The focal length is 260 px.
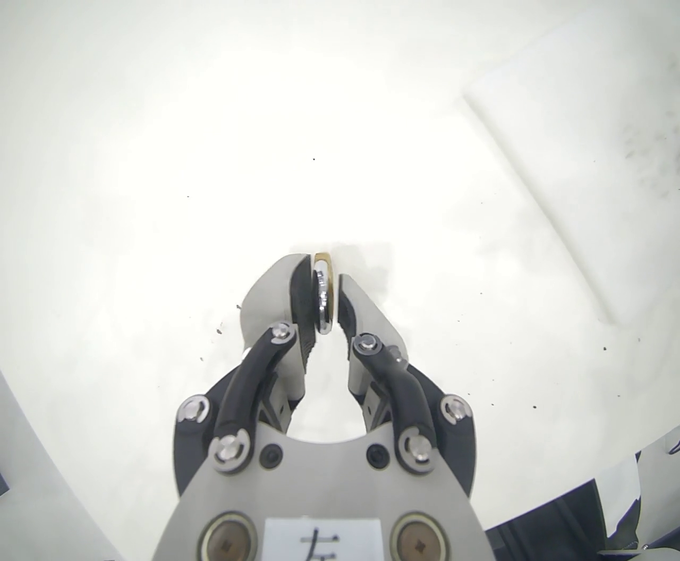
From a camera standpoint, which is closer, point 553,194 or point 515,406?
point 553,194

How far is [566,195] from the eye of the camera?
6.29 inches

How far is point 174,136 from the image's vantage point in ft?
0.538

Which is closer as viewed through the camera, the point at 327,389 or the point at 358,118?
the point at 358,118

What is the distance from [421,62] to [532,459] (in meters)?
0.299

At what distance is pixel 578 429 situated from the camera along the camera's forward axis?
18.2cm

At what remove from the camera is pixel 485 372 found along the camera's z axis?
178mm

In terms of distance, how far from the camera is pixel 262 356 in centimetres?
7.6

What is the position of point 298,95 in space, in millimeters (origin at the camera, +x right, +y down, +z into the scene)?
(-21, -119, 159)

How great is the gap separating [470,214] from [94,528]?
422 mm

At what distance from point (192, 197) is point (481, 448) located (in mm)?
277

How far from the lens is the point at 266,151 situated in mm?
164

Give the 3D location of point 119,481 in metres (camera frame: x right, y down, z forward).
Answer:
(-0.180, 0.171, 0.199)

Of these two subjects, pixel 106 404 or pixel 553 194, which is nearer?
pixel 553 194

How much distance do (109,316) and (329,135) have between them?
0.664 ft

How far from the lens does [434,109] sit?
158 mm

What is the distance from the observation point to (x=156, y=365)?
18.3 centimetres

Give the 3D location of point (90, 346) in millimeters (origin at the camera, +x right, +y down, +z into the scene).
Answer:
(-183, 50, 183)

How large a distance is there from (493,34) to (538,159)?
0.286 ft

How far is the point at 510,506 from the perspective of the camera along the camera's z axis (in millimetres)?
192

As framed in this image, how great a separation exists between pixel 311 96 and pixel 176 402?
0.236 m
